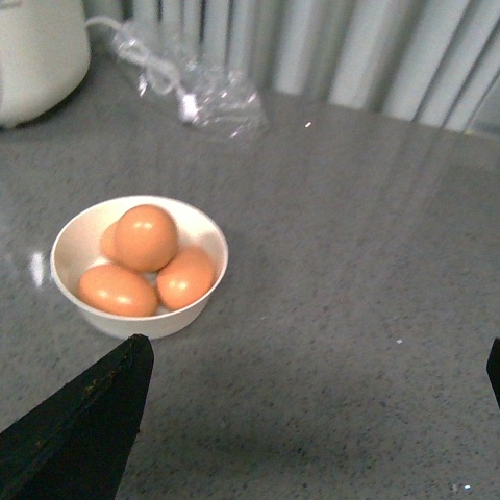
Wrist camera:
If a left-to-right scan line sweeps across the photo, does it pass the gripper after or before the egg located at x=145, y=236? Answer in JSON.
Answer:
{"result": "after"}
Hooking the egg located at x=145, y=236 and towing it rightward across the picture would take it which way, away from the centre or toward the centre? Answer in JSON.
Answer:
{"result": "toward the centre"}
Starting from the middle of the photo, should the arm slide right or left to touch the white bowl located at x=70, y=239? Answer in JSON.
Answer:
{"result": "left"}
